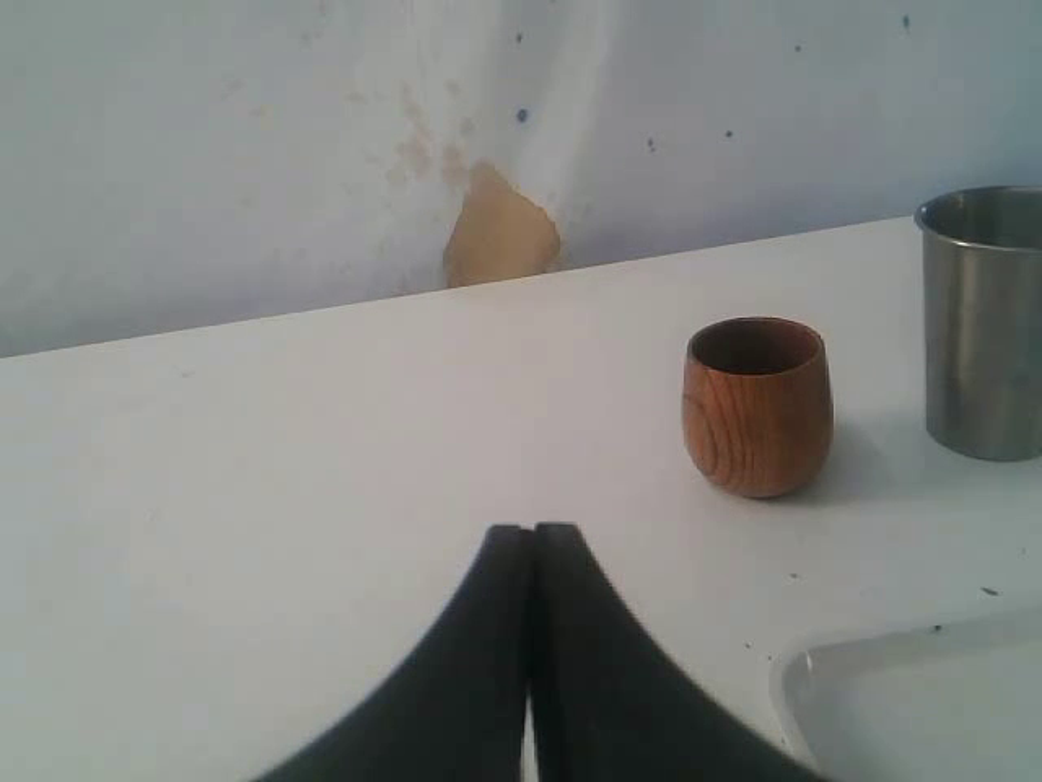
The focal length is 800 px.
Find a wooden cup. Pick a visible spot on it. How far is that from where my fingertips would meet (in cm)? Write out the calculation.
Where the fingertips would meet: at (529, 568), depth ~ 12.0 cm
Wooden cup: at (757, 408), depth ~ 37.7 cm
Forward = object depth - fingertip depth = 37.7 - 12.0 = 25.7 cm
Right of the fingertips ~ 11.1 cm
Down from the fingertips ~ -0.7 cm
Total distance = sqrt(forward**2 + right**2 + down**2) = sqrt(25.7**2 + 11.1**2 + (-0.7)**2) = 28.0 cm
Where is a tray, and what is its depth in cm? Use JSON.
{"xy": [798, 683], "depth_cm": 31.2}
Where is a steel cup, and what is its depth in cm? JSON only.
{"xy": [984, 328], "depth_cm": 37.5}
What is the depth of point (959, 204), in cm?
41.1
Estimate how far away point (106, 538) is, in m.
0.466
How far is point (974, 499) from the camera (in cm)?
39.3
